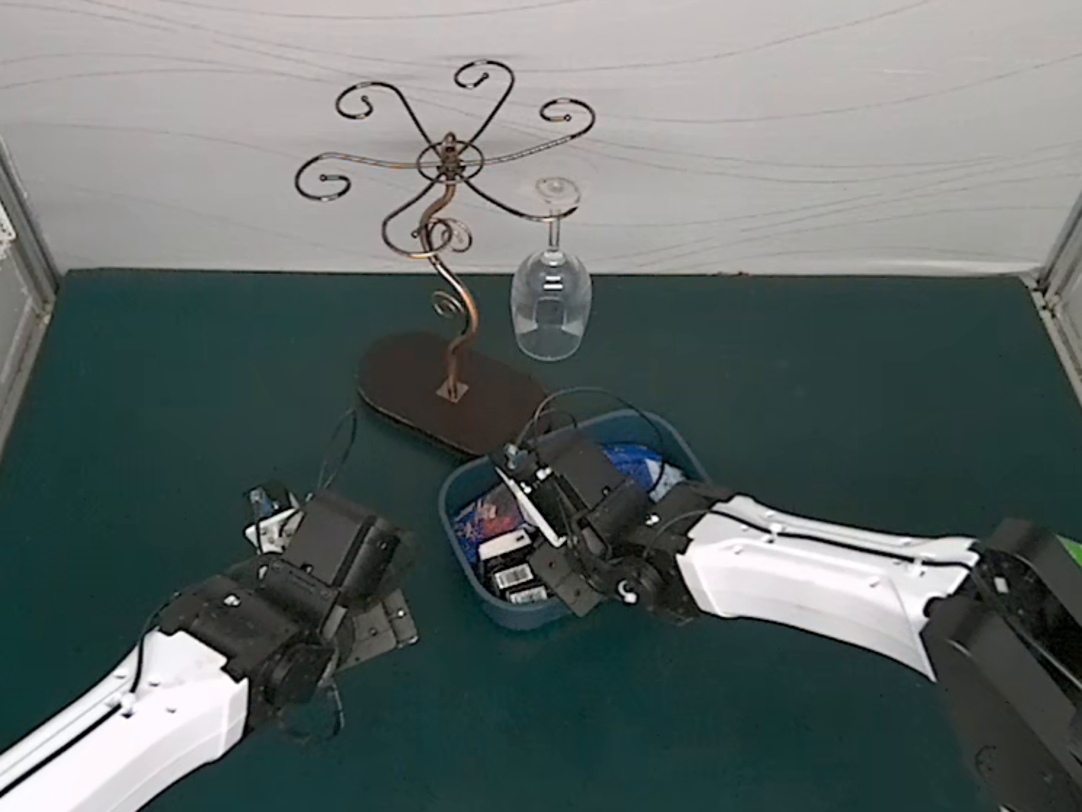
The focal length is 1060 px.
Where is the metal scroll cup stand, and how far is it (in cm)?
(457, 389), 111.1 cm
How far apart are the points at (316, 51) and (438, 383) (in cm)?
35.4
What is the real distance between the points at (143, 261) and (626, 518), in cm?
76.8
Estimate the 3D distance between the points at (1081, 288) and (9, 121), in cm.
120.0
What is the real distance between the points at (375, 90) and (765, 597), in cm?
55.9
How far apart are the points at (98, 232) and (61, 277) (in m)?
0.076
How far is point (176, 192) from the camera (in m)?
1.162
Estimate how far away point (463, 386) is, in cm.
111.2
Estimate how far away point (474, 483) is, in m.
0.980
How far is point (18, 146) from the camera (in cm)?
111.4
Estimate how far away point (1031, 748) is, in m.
0.492
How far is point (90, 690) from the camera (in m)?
0.532
